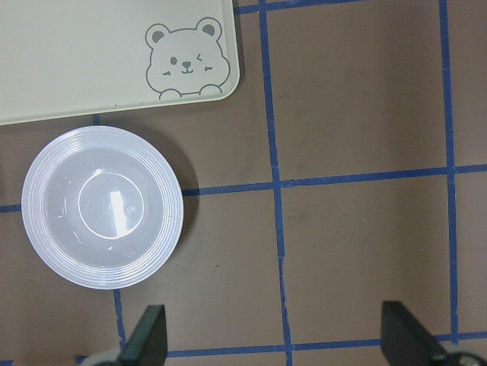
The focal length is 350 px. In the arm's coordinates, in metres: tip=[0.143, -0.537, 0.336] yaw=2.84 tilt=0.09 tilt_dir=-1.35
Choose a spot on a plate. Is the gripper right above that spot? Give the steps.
Plate: at (102, 197)
Going straight down, the gripper lands at: (266, 216)
Gap right in the image: about -0.232 m
Gap up in the image: about 0.032 m
Image right, in the arm's axes = (cos(yaw), sin(yaw)) = (cos(2.84), sin(2.84)) = (-0.955, 0.297)
Image up, in the arm's axes = (-sin(yaw), cos(yaw)) = (-0.297, -0.955)
Move = gap right * image right + gap up * image up = -0.232 * (-0.955, 0.297) + 0.032 * (-0.297, -0.955) = (0.212, -0.099) m
New position = tip + move = (0.143, -0.537) + (0.212, -0.099) = (0.355, -0.636) m
Distance to move = sqrt(0.212^2 + (-0.099)^2) = 0.234 m
Lined up (within 0.02 m)? 0.234 >= 0.02, so no
